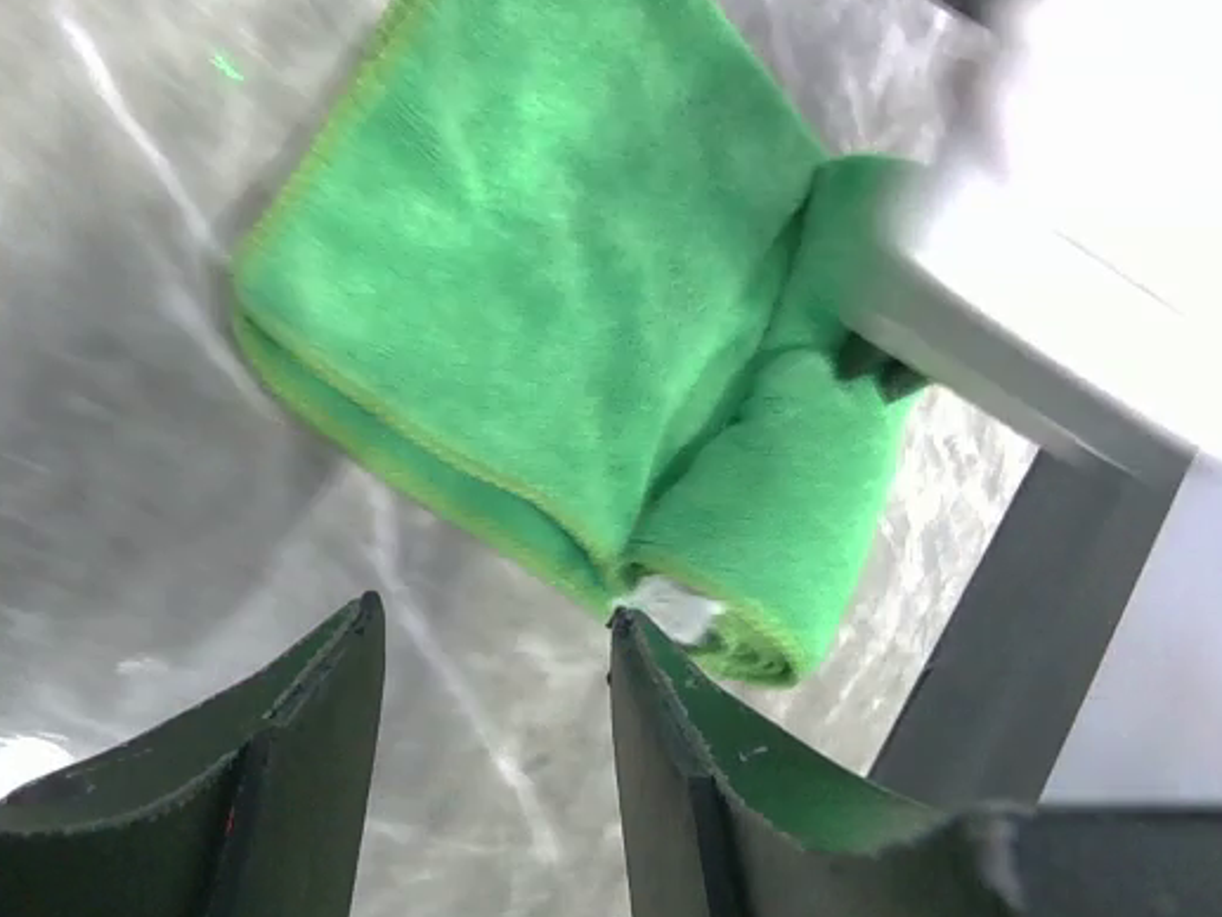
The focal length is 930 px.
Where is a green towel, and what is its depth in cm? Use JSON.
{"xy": [554, 263], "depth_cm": 23.6}
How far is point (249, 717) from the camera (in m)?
0.095
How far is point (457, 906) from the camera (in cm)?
24.7
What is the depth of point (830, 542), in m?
0.236
